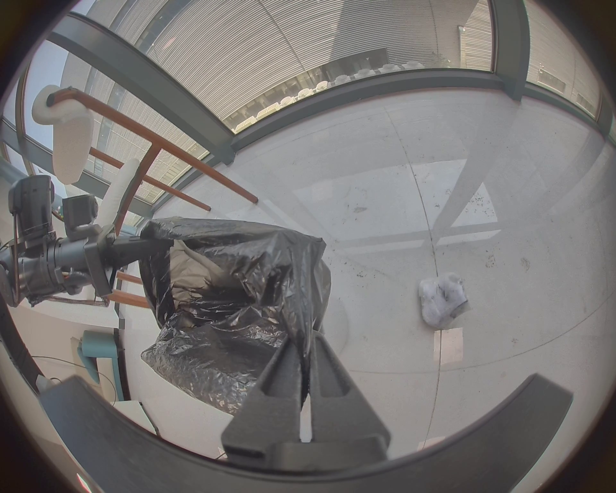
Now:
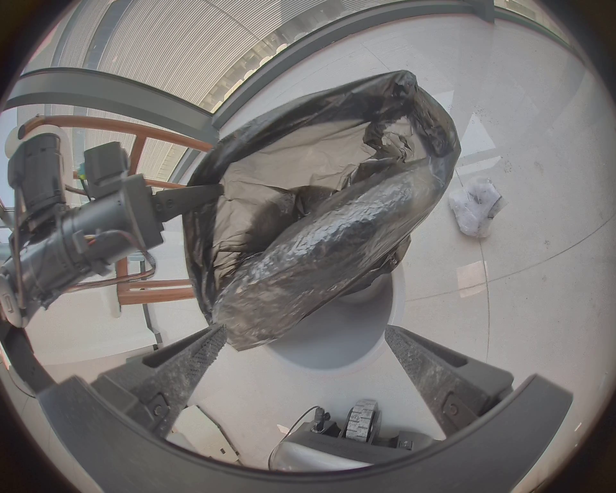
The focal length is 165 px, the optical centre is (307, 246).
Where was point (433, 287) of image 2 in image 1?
[383, 365]
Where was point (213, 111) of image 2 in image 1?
[236, 131]
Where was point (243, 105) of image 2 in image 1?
[263, 136]
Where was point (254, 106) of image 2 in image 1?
[272, 141]
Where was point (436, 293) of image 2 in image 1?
[385, 371]
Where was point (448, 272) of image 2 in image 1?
[401, 355]
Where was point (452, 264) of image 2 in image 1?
[407, 348]
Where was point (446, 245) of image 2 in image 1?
[405, 329]
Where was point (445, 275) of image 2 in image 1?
[398, 357]
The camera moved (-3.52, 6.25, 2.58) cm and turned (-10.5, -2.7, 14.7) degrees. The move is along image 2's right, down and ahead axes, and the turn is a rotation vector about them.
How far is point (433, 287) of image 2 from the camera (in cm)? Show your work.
Match in image 1: (383, 365)
Lens distortion: too large to triangulate
Depth by eye: about 29.7 cm
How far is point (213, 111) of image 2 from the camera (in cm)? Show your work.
Match in image 1: (236, 131)
Lens distortion: too large to triangulate
Depth by eye: about 66.8 cm
